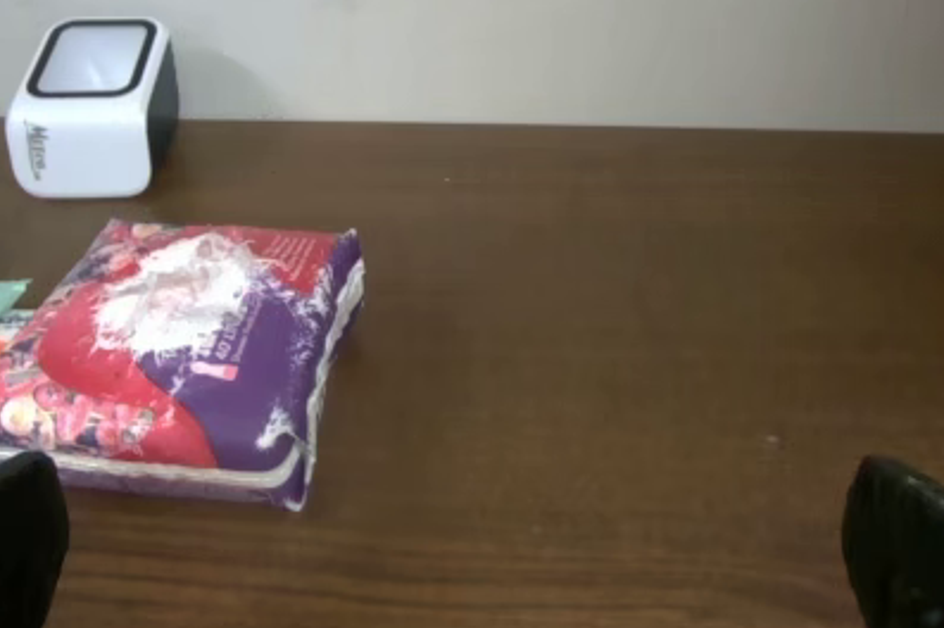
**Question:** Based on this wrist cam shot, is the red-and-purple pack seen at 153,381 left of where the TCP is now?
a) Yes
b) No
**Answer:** a) Yes

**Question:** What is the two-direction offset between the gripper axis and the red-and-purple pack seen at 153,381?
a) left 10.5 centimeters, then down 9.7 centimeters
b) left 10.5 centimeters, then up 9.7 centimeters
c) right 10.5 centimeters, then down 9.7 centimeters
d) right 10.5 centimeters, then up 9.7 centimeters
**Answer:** a) left 10.5 centimeters, then down 9.7 centimeters

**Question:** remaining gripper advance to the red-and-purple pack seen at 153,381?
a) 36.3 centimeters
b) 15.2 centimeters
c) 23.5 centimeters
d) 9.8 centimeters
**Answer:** b) 15.2 centimeters

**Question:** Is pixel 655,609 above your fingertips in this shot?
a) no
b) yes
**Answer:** a) no

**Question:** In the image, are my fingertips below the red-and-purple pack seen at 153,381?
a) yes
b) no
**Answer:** a) yes

